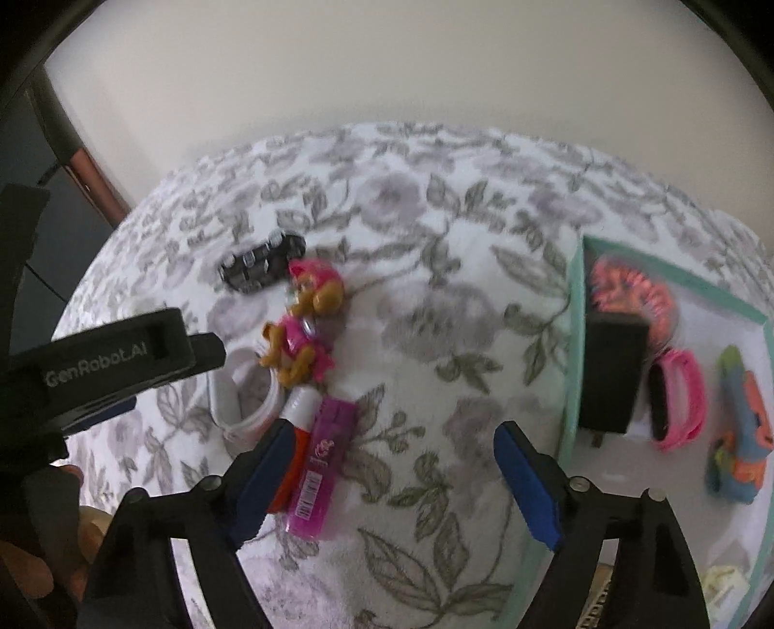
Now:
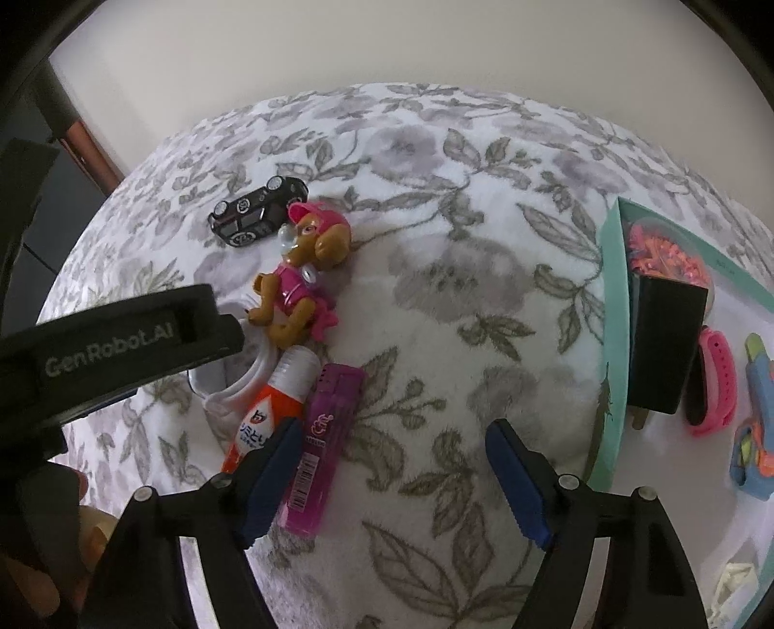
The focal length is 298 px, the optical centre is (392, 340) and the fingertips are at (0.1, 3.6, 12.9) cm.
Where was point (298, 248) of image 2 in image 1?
[299, 304]
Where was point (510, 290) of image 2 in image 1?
[481, 330]
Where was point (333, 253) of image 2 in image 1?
[328, 307]
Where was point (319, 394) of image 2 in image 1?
[320, 423]
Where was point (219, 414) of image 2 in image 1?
[237, 442]
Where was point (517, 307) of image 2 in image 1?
[488, 345]
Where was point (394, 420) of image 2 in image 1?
[382, 445]
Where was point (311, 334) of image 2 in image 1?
[313, 375]
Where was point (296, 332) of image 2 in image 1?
[300, 374]
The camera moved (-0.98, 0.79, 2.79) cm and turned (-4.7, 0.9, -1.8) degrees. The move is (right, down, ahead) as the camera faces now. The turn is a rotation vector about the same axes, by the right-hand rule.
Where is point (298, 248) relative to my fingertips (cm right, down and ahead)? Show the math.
Match in image 1: (299, 304)
Lens distortion: too large to triangulate
Depth ≈ 13.7 cm
Right of the camera ≈ -4.7 cm
Down from the camera ≈ -4.6 cm
Offset = (right, down, depth) − fingertips = (-4.7, -4.6, 13.7) − (0.1, 3.6, 12.9) = (-4.8, -8.2, 0.8) cm
Between the fingers? no
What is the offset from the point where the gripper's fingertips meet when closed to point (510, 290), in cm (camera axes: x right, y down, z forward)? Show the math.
Match in image 1: (481, 330)
Lens distortion: too large to triangulate
Depth ≈ 14.3 cm
Right of the camera ≈ 6.0 cm
Down from the camera ≈ -2.6 cm
Offset = (right, down, depth) − fingertips = (6.0, -2.6, 14.3) − (0.1, 3.6, 12.9) = (5.9, -6.2, 1.4) cm
Between the fingers? no
